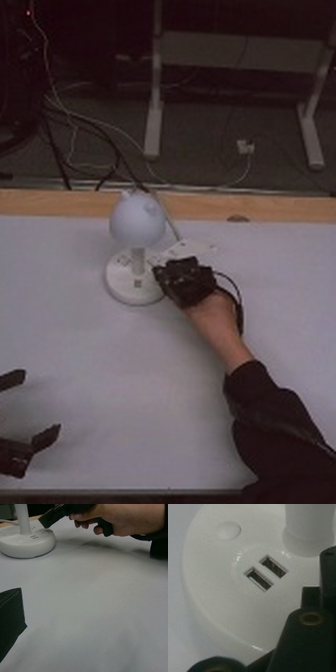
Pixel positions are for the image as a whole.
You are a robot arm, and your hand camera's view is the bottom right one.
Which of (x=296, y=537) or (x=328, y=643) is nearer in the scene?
(x=328, y=643)

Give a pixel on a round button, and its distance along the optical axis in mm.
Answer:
(227,530), 146 mm

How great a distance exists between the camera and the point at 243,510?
0.497 ft

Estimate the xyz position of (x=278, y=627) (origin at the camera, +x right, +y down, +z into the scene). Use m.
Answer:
(0.011, 0.015, 0.118)

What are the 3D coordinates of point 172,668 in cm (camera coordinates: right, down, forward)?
(-3.4, 3.5, 14.7)

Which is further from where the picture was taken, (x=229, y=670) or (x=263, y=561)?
(x=263, y=561)

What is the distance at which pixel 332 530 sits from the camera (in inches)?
4.99

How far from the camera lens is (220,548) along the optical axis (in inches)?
5.54

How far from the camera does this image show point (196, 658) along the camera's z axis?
148 millimetres

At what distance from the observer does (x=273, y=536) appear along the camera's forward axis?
14.0cm

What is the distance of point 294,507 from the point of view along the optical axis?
11.5 cm

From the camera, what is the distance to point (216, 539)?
0.473ft

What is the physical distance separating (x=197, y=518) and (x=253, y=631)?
6.6cm

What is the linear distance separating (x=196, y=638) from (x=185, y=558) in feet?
0.13

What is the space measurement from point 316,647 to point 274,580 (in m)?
0.07

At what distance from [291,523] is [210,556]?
1.56 inches

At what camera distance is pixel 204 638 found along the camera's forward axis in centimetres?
15.2

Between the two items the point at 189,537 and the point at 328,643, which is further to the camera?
the point at 189,537
